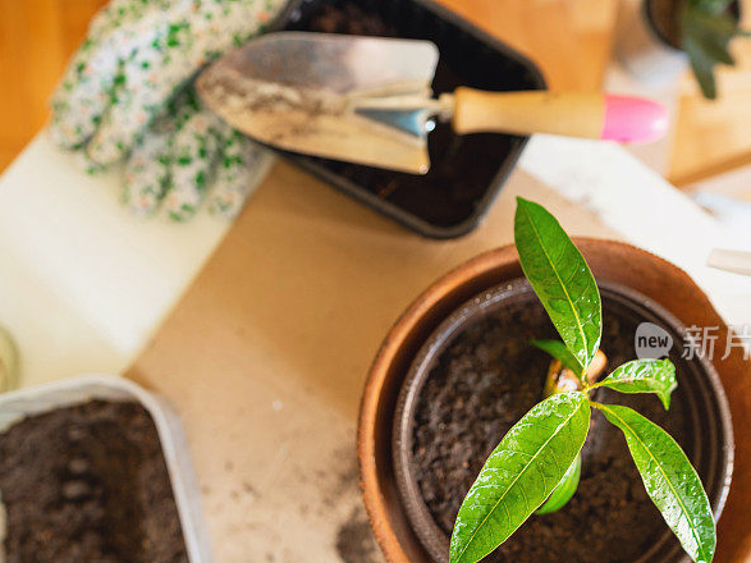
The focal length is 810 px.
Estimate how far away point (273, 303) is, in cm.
49.7
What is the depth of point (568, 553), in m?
0.38
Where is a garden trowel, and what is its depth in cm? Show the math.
Pixel: (389, 101)
Endpoints: (197, 82), (665, 124)
Apparent size = sqrt((665 - 197)**2 + (124 - 82)**2) = 470 px
True size ~ 27.2 cm
Depth = focal length * true size / apparent size = 810 * 27.2 / 470 = 46.9 cm
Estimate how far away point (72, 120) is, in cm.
49.7
